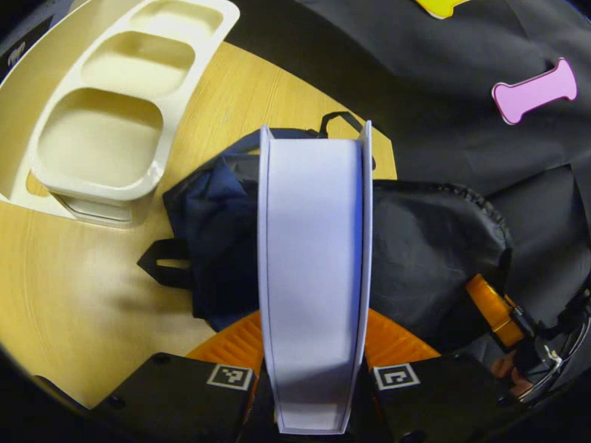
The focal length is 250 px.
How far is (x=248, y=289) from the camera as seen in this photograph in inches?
10.82

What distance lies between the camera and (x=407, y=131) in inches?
23.37

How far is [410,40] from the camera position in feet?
0.919

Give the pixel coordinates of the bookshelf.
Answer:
(109,111)

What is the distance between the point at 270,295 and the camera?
8.9cm

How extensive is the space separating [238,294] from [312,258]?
0.210 meters

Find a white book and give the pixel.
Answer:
(314, 271)

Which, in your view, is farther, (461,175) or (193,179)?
(461,175)

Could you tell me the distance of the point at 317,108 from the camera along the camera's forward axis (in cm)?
48.1

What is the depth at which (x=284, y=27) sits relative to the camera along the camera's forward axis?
0.304 metres

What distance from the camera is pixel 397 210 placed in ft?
0.842

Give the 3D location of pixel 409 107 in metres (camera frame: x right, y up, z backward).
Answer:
(0.278, 0.318, -0.483)

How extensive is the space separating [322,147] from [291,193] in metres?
0.023

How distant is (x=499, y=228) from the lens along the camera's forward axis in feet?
0.678

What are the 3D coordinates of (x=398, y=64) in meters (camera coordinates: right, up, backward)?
(0.199, 0.353, -0.347)

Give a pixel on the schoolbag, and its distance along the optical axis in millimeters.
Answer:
(435, 256), 249 millimeters

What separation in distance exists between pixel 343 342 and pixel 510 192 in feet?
2.825

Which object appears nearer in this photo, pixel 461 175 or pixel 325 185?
pixel 325 185

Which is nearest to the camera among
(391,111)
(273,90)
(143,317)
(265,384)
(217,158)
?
(265,384)

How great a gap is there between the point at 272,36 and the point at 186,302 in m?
0.522
